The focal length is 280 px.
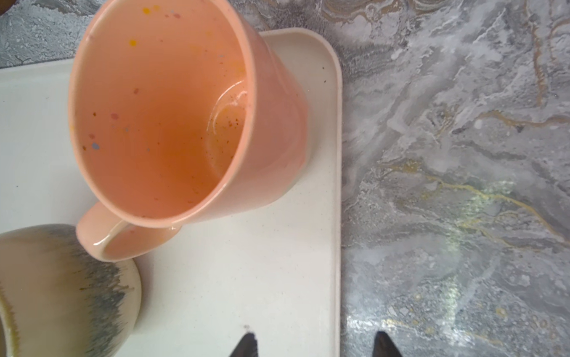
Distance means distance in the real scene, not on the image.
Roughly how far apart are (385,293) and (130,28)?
18.8 centimetres

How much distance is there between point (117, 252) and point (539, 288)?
22.5cm

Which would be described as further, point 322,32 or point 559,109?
point 322,32

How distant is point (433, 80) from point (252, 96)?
0.125m

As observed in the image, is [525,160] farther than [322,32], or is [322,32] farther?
[322,32]

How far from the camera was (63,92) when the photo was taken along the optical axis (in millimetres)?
270

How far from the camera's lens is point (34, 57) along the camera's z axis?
0.949 feet

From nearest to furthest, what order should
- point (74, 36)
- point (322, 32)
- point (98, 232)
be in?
point (98, 232) → point (322, 32) → point (74, 36)

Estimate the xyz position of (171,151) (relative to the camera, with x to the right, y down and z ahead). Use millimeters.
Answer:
(-65, -14, 174)

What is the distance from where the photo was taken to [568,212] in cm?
13.9

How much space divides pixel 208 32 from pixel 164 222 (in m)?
0.087

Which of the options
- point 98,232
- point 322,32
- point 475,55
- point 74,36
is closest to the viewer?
point 98,232

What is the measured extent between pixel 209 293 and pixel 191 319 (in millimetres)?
25

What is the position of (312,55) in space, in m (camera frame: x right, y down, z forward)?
(0.019, -0.075, 0.187)

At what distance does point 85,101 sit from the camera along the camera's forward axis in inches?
5.25

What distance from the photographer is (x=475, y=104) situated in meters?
0.157

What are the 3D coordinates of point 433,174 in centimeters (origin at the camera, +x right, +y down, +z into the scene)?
(9.0, -0.2, 16.4)

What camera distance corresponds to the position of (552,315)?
0.461 feet

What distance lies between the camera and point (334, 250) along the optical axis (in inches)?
7.15

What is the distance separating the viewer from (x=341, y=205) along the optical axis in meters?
0.184

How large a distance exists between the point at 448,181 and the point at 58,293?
231 millimetres

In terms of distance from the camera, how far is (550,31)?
14.4cm
